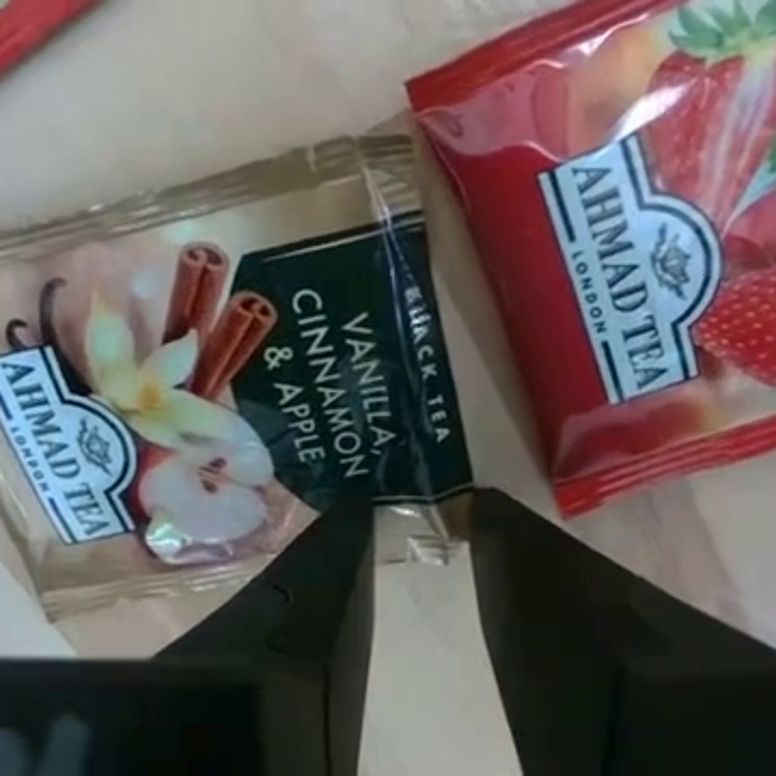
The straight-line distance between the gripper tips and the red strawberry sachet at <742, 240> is 5.7 centimetres.
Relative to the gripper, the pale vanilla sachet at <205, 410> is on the left.
